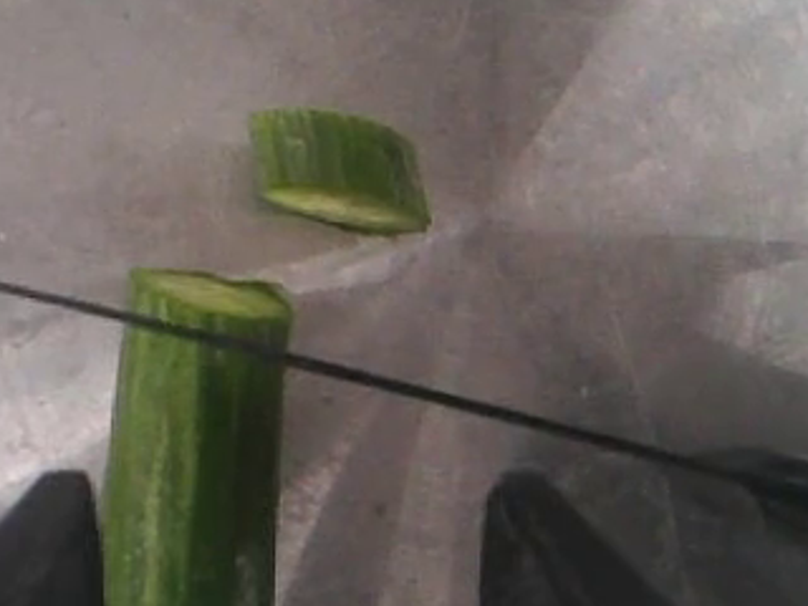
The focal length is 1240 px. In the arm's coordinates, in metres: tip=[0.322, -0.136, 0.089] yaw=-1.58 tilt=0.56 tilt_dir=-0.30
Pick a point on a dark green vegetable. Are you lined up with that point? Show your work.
Dark green vegetable: pixel (188, 566)
Going straight down, the gripper lands at: (221, 528)
Offset right in the picture ≈ -0.005 m
Offset up in the picture ≈ -0.005 m
Picture right, in the arm's axes = (cos(yaw), sin(yaw)) = (cos(-1.58), sin(-1.58)) = (-0.009, -1.000)
Picture up, in the arm's axes = (-sin(yaw), cos(yaw)) = (1.000, -0.009)
Move = offset right · picture right + offset up · picture up = -0.005 · (-0.009, -1.000) + (-0.005) · (1.000, -0.009) = (-0.005, 0.005) m
New position = tip + move = (0.322, -0.136) + (-0.005, 0.005) = (0.317, -0.131) m
Length of the move = √((-0.005)² + 0.005²) = 0.007 m
Lined up (within 0.02 m)? 0.007 < 0.02, so yes
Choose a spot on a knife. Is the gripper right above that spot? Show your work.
Knife: pixel (486, 410)
Going straight down, the gripper lands at: (221, 528)
Offset right in the picture ≈ 0.044 m
Offset up in the picture ≈ 0.017 m
Picture right, in the arm's axes = (cos(yaw), sin(yaw)) = (cos(-1.58), sin(-1.58)) = (-0.009, -1.000)
Picture up, in the arm's axes = (-sin(yaw), cos(yaw)) = (1.000, -0.009)
Move = offset right · picture right + offset up · picture up = 0.044 · (-0.009, -1.000) + 0.017 · (1.000, -0.009) = (0.017, -0.044) m
New position = tip + move = (0.322, -0.136) + (0.017, -0.044) = (0.339, -0.180) m
Length of the move = √(0.017² + (-0.044)²) = 0.047 m
Lined up (within 0.02 m)? 0.047 ≥ 0.02, so no
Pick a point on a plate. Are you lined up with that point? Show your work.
Plate: pixel (789, 61)
Going straight down, the gripper lands at: (221, 528)
Offset right in the picture ≈ 0.099 m
Offset up in the picture ≈ 0.078 m
Picture right, in the arm's axes = (cos(yaw), sin(yaw)) = (cos(-1.58), sin(-1.58)) = (-0.009, -1.000)
Picture up, in the arm's axes = (-sin(yaw), cos(yaw)) = (1.000, -0.009)
Move = offset right · picture right + offset up · picture up = 0.099 · (-0.009, -1.000) + 0.078 · (1.000, -0.009) = (0.077, -0.100) m
New position = tip + move = (0.322, -0.136) + (0.077, -0.100) = (0.399, -0.236) m
Length of the move = √(0.077² + (-0.100)²) = 0.126 m
Lined up (within 0.02 m)? 0.126 ≥ 0.02, so no
